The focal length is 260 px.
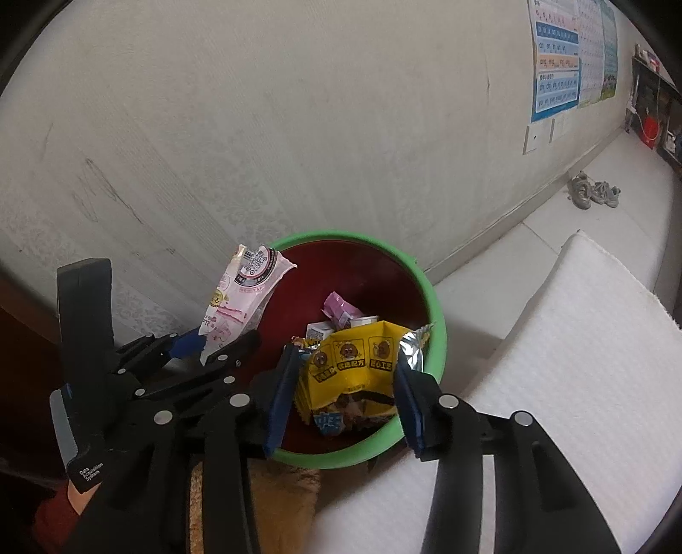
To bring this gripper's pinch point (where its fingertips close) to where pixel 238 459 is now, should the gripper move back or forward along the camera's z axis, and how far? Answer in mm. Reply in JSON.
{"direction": "back", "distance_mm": 77}

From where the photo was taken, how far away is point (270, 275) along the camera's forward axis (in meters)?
0.202

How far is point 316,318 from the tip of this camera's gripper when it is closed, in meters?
0.286

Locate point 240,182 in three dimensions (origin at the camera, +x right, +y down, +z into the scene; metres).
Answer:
(-0.127, -0.131, 0.292)

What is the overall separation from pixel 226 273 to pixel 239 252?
0.021 metres

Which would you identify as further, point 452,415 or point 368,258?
point 368,258

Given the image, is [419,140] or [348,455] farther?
[419,140]

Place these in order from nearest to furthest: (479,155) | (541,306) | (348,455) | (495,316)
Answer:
(348,455) < (541,306) < (479,155) < (495,316)

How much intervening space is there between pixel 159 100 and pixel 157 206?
0.132 meters

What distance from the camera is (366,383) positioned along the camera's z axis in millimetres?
121

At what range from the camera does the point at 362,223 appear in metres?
0.445

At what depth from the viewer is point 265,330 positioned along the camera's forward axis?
355 millimetres

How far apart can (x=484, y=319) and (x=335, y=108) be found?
62.1 centimetres

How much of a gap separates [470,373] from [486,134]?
1.835ft

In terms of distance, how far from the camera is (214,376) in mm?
136

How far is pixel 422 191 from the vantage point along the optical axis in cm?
45.2

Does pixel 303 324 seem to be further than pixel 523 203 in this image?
No

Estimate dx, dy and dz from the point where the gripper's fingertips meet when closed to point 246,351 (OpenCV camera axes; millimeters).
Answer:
(-70, 9, 46)

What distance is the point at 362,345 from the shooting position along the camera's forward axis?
0.414ft

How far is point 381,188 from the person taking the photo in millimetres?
405

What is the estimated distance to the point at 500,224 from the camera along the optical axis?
684 millimetres

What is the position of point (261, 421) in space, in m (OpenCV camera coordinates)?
(-0.026, 0.042, 0.072)

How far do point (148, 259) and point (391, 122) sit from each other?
394 mm

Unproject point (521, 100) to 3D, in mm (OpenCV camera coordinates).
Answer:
(395, -413, 364)

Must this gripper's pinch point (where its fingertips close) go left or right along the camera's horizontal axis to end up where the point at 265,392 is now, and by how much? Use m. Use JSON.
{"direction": "left", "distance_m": 0.028}

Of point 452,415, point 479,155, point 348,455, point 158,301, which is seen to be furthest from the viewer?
point 479,155

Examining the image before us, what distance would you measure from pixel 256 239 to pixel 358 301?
6.88 inches
